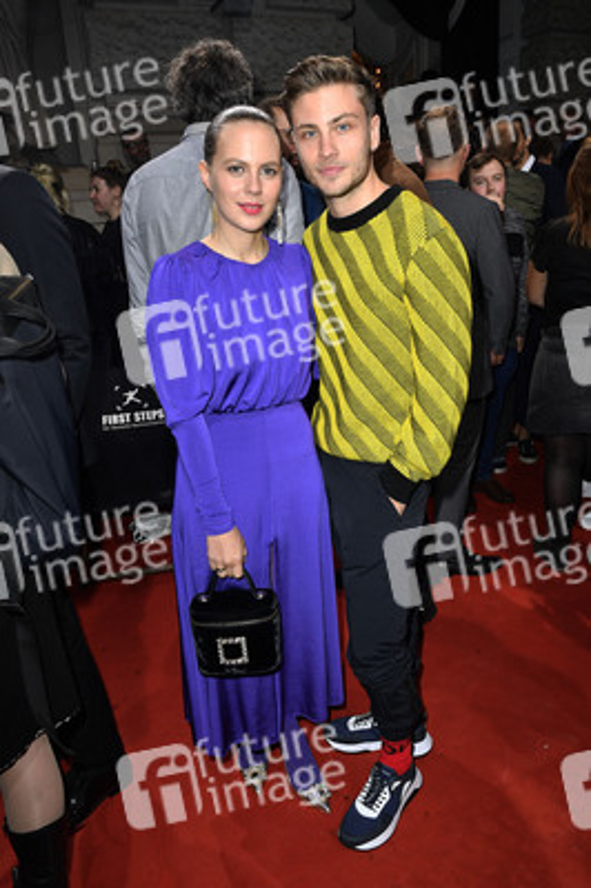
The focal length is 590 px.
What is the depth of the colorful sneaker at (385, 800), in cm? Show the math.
Edges: (414, 763), (361, 851)
Physical size across the line of sight ≈ 28.3 cm
Apparent size = √((414 − 361)² + (851 − 763)²) = 103 px
Distance from the camera = focal length × physical size / apparent size = 590 × 28.3 / 103 = 162.1 cm
